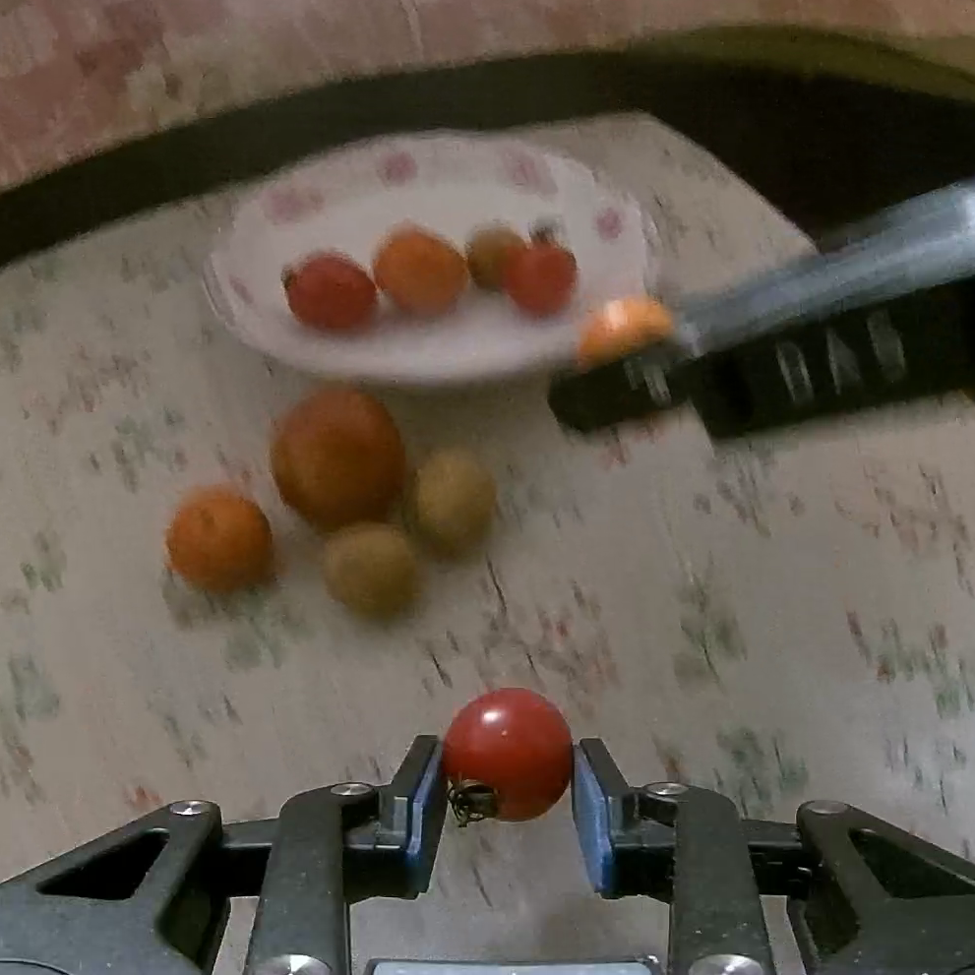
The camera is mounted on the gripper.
How wide do my fingers need to spread to hold the red cherry tomato at (506, 749)? (Unit: cm) No need to be exact. 3
